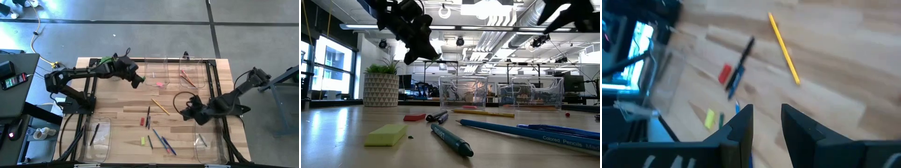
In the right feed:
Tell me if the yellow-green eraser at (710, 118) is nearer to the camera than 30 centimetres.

No.

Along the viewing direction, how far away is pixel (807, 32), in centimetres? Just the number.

28.1

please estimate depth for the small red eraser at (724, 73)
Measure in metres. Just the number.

0.389

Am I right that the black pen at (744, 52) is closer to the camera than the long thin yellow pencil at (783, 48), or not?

No.

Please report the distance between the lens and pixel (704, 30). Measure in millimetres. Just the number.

465

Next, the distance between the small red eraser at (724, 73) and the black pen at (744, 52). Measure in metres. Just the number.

0.079

